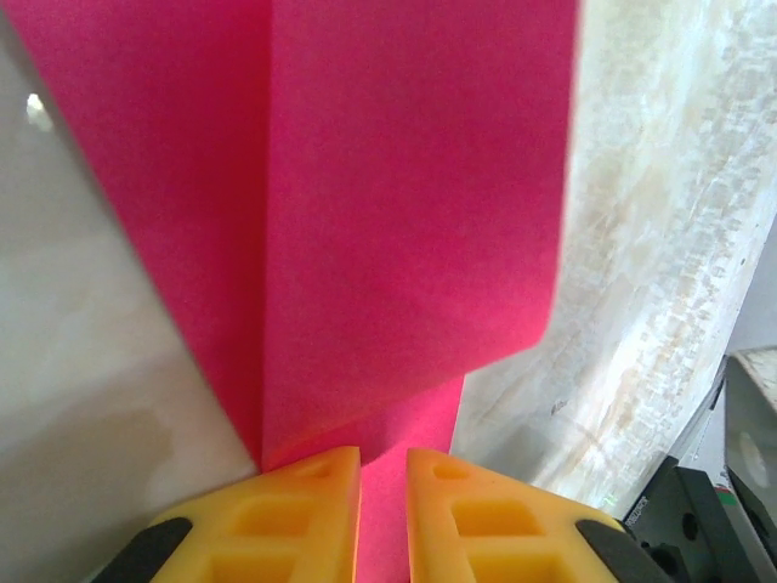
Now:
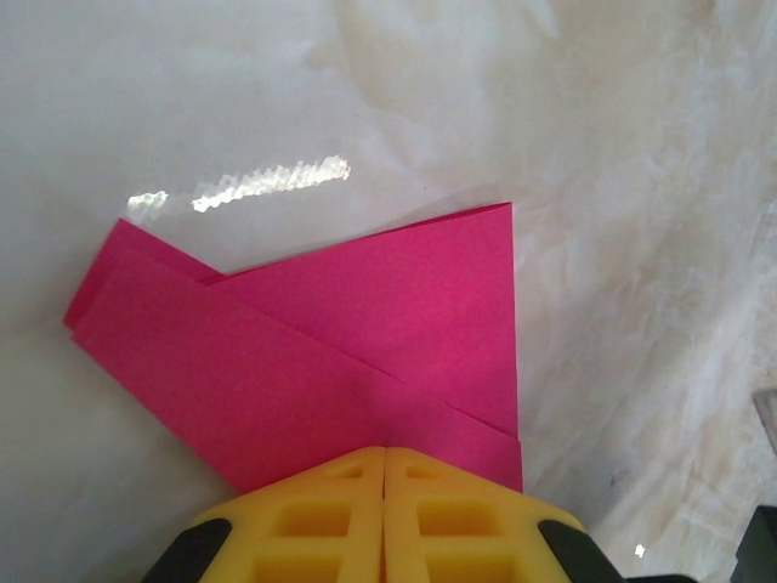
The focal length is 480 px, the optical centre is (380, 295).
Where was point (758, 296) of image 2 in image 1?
[684, 265]
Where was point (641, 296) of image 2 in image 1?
[609, 236]
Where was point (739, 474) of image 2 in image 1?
[636, 423]
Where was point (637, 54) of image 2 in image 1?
out of view
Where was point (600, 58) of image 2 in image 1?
out of view
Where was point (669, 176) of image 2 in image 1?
[654, 123]
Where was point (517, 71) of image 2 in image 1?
out of view
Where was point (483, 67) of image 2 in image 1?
out of view
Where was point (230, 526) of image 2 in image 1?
on the gripper
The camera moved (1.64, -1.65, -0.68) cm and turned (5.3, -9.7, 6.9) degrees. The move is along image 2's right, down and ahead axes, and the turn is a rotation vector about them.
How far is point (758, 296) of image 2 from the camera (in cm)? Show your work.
Match in image 1: (684, 265)
Lens distortion: small
Corrected for the turn = (684, 265) rotated by (-5.3, 9.7, -6.9) degrees = (806, 262)
Shift in x = 806 - 758 = 48 px
Pixels from centre = 806 - 380 = 426 px
Depth = (focal length * move right - pixels from centre * move ahead) / shift = (480 * 1.64 - 426 * (-0.68)) / 48 = (787.2 - (-289.68)) / 48 = 1076.88 / 48 = 22.4 cm
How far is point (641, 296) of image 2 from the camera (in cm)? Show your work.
Match in image 1: (609, 236)
Lens distortion: small
Corrected for the turn = (609, 236) rotated by (-5.3, 9.7, -6.9) degrees = (708, 242)
Shift in x = 708 - 641 = 67 px
Pixels from centre = 708 - 380 = 328 px
Depth = (focal length * move right - pixels from centre * move ahead) / shift = (480 * 1.64 - 328 * (-0.68)) / 67 = (787.2 - (-223.04)) / 67 = 1010.24 / 67 = 15.1 cm
